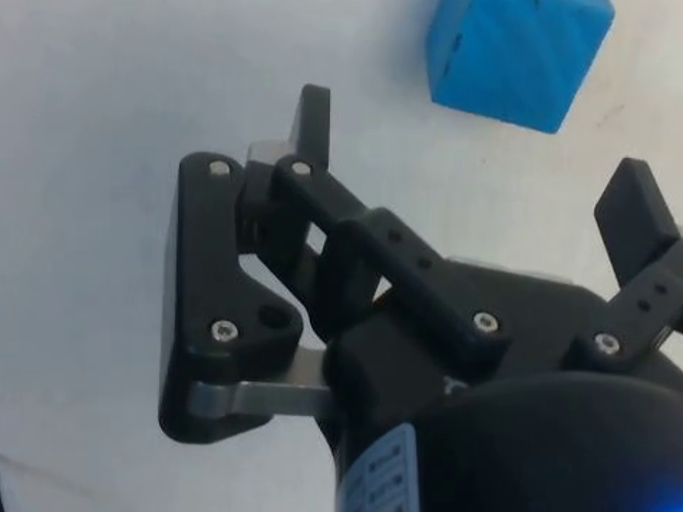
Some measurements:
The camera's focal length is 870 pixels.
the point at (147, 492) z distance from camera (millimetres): 549
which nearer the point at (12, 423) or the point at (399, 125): point at (399, 125)
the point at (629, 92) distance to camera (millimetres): 363
